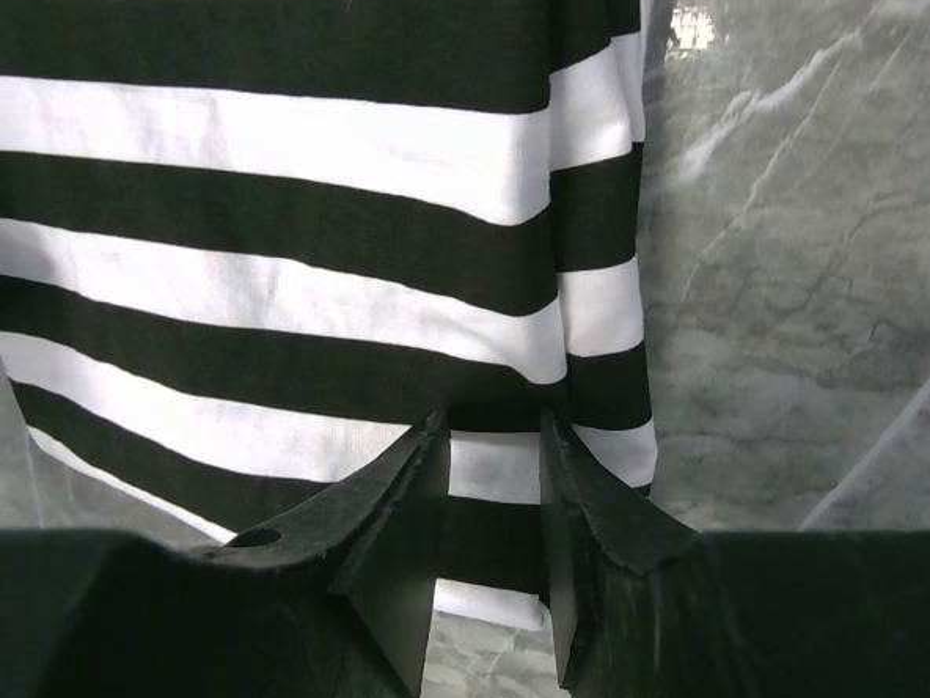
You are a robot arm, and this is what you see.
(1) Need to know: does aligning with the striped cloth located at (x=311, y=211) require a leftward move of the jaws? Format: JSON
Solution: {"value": true}
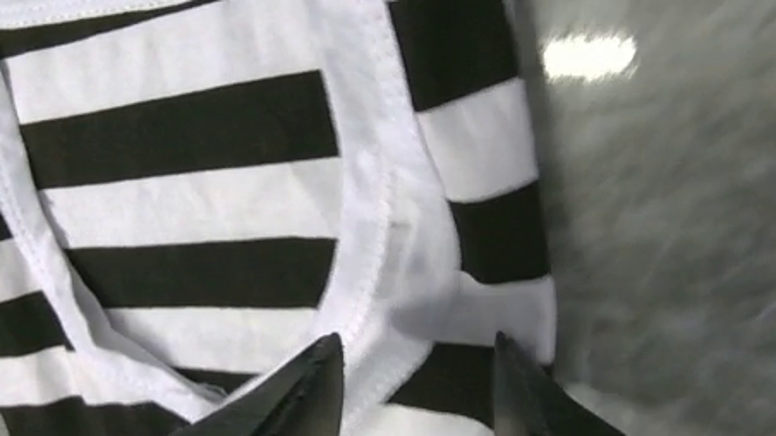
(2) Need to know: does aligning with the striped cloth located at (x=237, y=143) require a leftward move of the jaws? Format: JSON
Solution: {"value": true}
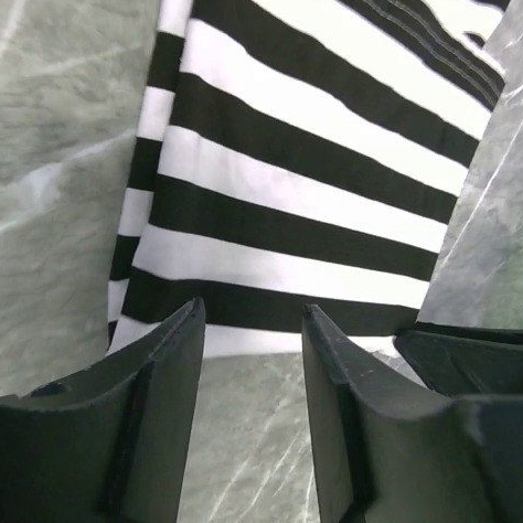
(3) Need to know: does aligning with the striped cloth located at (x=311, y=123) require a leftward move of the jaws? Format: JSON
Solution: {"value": false}
